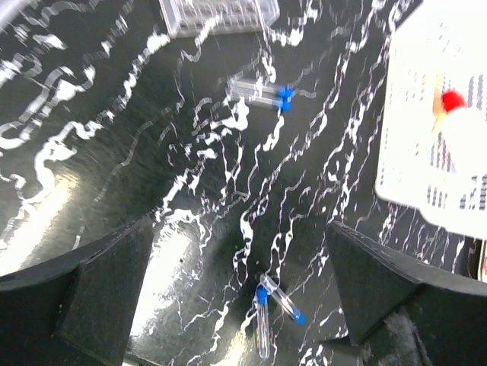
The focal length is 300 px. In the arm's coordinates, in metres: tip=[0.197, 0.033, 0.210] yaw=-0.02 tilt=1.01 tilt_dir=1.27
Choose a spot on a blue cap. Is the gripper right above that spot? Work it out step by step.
Blue cap: at (261, 291)
Going straight down, the gripper lands at: (169, 215)
Offset right in the image ≈ 0.113 m
Offset up in the image ≈ -0.092 m
Image right, in the arm's axes = (cos(yaw), sin(yaw)) = (cos(-0.02), sin(-0.02)) = (1.000, -0.020)
Image up, in the arm's axes = (-sin(yaw), cos(yaw)) = (0.020, 1.000)
Move = offset right · image right + offset up · image up = 0.113 · (1.000, -0.020) + (-0.092) · (0.020, 1.000) = (0.111, -0.094) m
New position = tip + move = (0.197, 0.033) + (0.111, -0.094) = (0.308, -0.061) m
Distance to move = √(0.111² + (-0.094)²) = 0.145 m
Lined up (within 0.02 m)? 0.145 ≥ 0.02, so no
